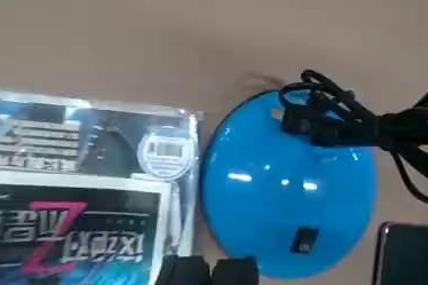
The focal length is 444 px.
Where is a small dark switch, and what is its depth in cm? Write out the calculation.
Location: (303, 240)
Opposite edges: (299, 253), (309, 228)
Span in pixels = sqrt((309 - 299)^2 + (253 - 228)^2) = 27 px
True span: about 1.9 cm
Distance from the camera = focal length * true span / span in pixels = 444 * 1.9 / 27 = 31.2 cm
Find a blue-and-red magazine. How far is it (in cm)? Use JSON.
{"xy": [17, 205], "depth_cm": 23.8}
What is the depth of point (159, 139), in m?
0.291
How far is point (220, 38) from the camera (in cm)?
31.3
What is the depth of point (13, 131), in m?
0.262
